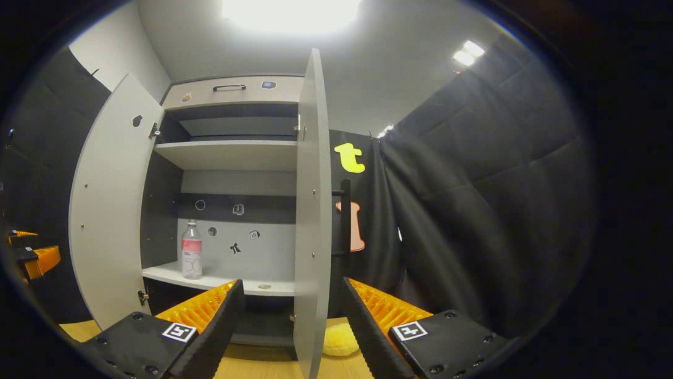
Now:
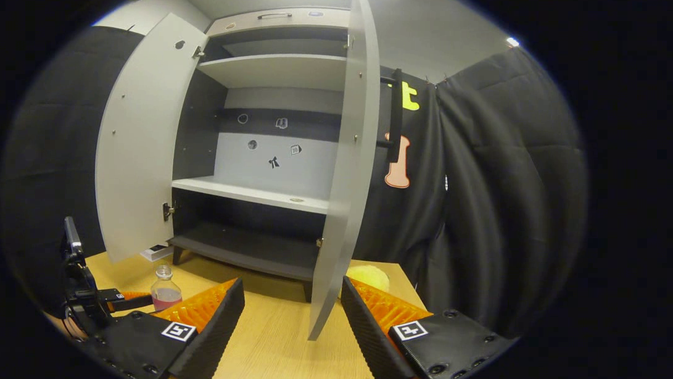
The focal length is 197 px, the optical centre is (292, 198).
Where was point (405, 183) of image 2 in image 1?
[361, 245]
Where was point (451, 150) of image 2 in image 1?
[400, 204]
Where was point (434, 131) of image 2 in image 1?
[381, 187]
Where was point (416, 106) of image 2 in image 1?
[362, 167]
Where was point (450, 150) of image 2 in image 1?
[399, 204]
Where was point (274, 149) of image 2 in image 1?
[233, 235]
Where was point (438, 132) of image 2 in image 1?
[385, 188]
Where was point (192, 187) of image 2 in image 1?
[161, 277]
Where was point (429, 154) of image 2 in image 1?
[380, 211]
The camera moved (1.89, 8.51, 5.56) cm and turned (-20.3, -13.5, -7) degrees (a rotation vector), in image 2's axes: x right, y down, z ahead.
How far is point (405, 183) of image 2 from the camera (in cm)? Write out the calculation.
Same point in image 1: (361, 245)
Lens distortion: too large to triangulate
Estimated depth ≈ 85.4 cm
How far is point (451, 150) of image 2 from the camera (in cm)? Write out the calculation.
Same point in image 1: (400, 204)
Lens distortion: too large to triangulate
Estimated depth ≈ 76.7 cm
